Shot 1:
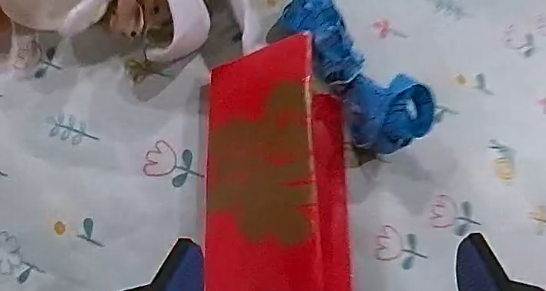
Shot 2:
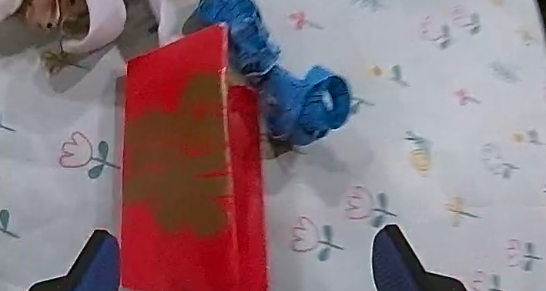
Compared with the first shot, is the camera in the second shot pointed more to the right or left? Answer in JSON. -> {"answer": "right"}
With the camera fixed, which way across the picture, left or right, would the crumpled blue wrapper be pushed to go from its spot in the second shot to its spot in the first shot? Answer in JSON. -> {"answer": "right"}
